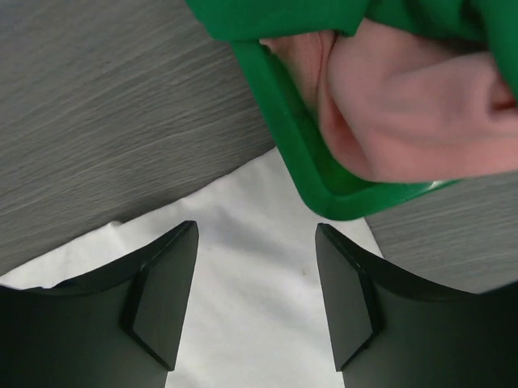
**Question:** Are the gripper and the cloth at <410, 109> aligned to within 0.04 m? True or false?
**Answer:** False.

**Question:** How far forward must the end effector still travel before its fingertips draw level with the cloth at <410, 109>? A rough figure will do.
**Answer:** 0.01 m in the pointing direction.

